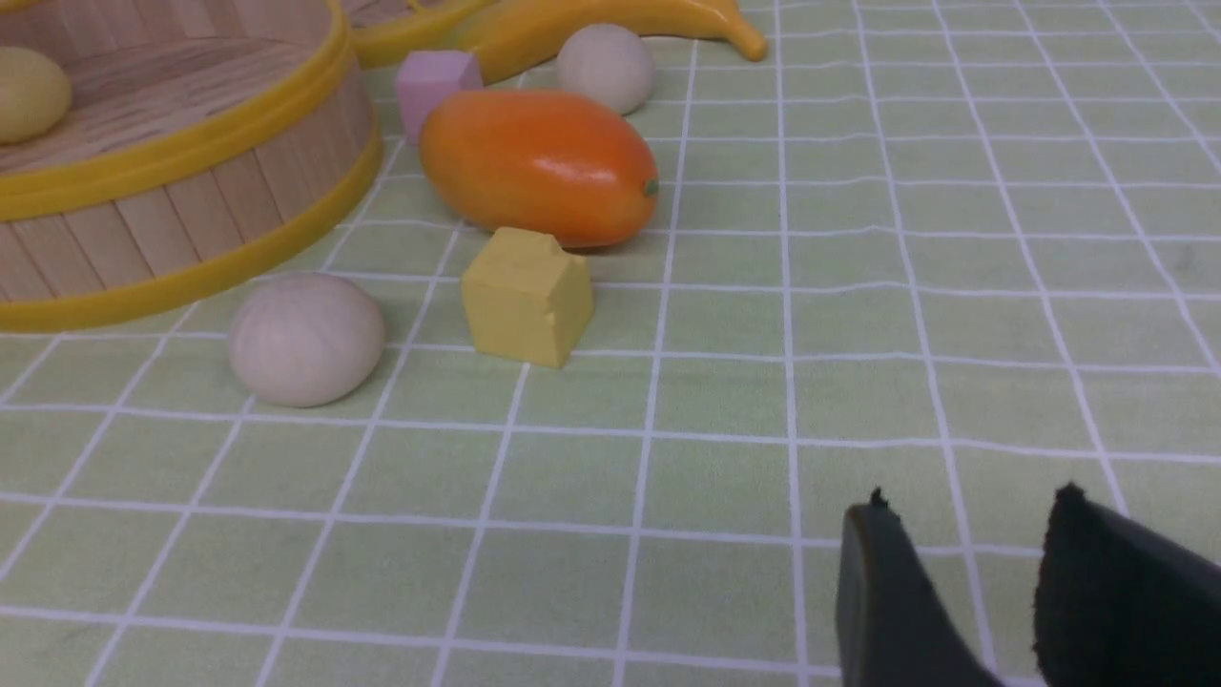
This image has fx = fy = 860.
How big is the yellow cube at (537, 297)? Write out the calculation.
True span ~ 5.2 cm
Opposite edges: (461, 282), (593, 309)
Apparent span = sqrt((593 - 461)**2 + (309 - 282)**2) = 135 px
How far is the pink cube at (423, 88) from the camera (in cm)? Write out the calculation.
True span ~ 4.4 cm
Opposite edges: (399, 110), (466, 52)
Apparent span = sqrt((466 - 399)**2 + (110 - 52)**2) = 89 px
Depth = focal length * true span / apparent span = 860 * 4.4 / 89 = 42.5 cm
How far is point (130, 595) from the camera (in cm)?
26.1
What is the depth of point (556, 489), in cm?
27.9
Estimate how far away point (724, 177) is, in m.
0.41
